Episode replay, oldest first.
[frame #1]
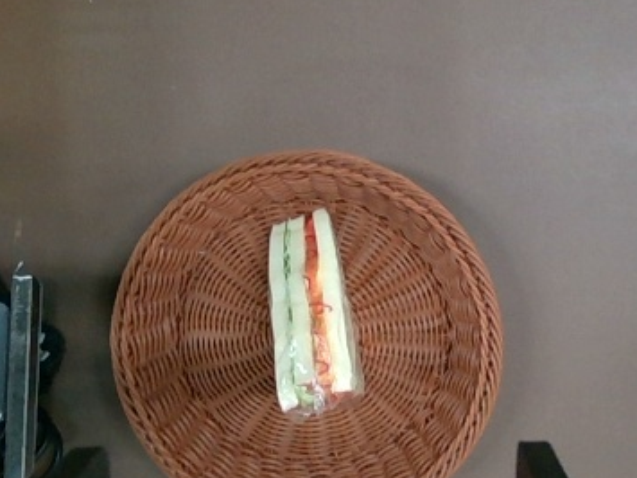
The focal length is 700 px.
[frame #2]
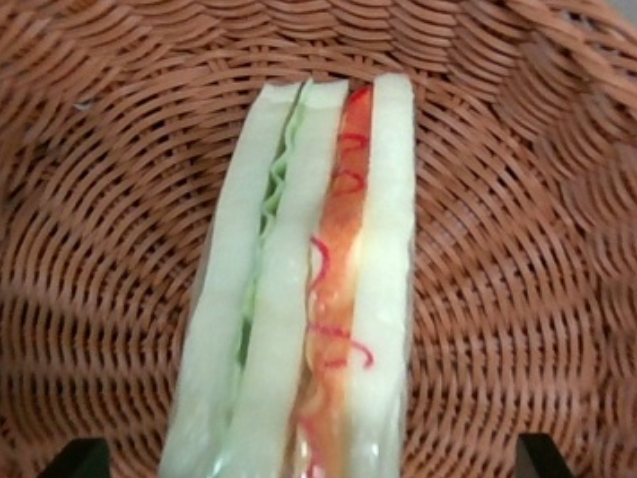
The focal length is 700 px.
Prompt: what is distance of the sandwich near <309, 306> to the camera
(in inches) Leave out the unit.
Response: 6.1

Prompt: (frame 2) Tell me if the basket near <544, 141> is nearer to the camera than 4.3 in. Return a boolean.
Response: False

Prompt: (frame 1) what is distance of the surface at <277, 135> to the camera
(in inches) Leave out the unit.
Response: 22.4

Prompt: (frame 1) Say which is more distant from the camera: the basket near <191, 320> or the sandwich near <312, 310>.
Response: basket

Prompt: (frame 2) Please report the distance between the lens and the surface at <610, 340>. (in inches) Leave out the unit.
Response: 8.9

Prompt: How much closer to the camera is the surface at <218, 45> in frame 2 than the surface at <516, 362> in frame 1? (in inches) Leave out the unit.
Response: 12.9

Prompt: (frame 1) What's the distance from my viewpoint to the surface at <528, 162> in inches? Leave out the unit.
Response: 21.5

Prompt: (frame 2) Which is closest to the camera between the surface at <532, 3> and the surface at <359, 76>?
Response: surface at <532, 3>

